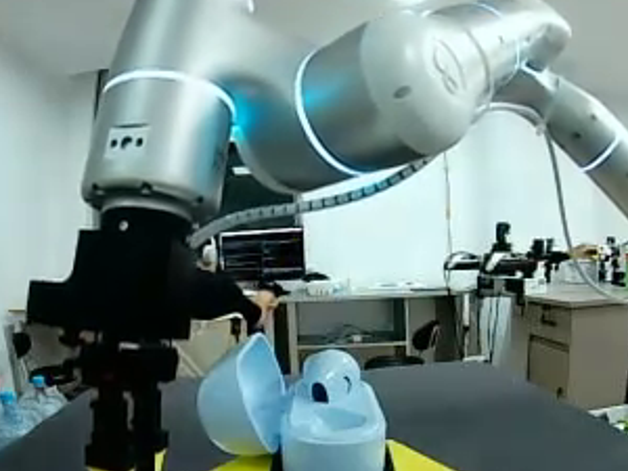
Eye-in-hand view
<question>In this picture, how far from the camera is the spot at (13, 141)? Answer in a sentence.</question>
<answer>The camera is separated from the spot at (13, 141) by 92.2 inches.</answer>
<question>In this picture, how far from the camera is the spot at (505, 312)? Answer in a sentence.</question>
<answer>The camera is separated from the spot at (505, 312) by 83.5 inches.</answer>
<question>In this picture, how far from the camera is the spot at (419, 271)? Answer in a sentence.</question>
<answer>The camera is separated from the spot at (419, 271) by 115.2 inches.</answer>
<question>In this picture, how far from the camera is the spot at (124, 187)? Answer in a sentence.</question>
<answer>The camera is separated from the spot at (124, 187) by 9.6 inches.</answer>
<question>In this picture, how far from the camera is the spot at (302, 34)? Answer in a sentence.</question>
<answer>The camera is separated from the spot at (302, 34) by 108.3 inches.</answer>
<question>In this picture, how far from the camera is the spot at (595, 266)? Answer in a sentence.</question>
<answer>The camera is separated from the spot at (595, 266) by 89.3 inches.</answer>
